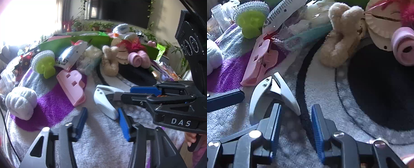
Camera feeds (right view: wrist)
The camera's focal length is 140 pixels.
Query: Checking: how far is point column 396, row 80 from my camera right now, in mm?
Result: roughly 151 millimeters
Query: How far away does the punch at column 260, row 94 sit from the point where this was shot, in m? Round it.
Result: roughly 0.14 meters
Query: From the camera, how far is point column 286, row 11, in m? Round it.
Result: roughly 0.19 meters
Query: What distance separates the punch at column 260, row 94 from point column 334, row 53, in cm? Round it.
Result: roughly 10 centimeters
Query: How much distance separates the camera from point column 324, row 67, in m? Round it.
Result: roughly 0.18 meters
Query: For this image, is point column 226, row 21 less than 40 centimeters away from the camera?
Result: no
